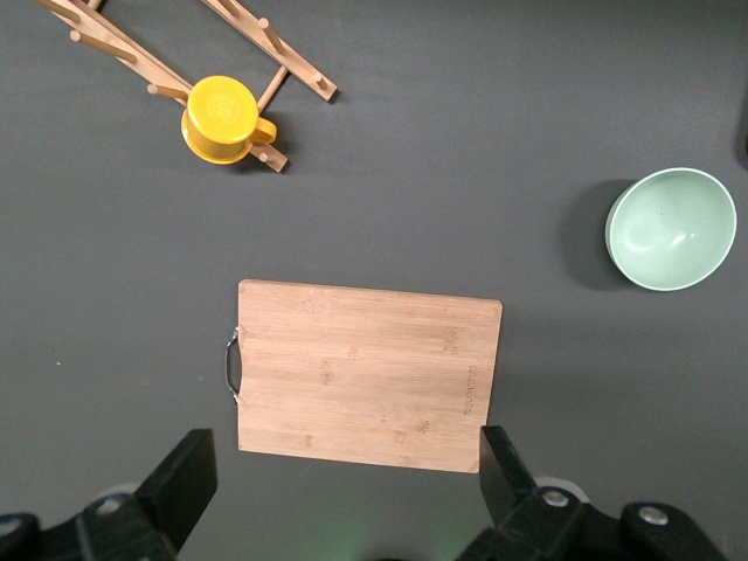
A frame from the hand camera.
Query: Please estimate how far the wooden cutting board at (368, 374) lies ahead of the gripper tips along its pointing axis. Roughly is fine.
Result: Something like 42 cm.
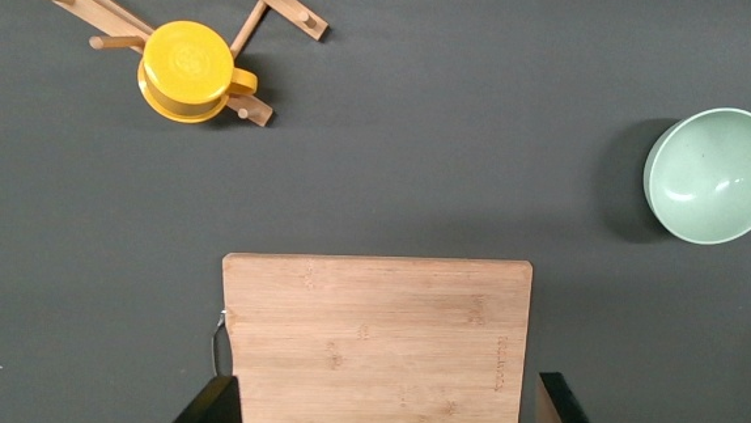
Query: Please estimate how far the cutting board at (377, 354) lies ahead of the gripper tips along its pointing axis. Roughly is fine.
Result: Something like 39 cm.
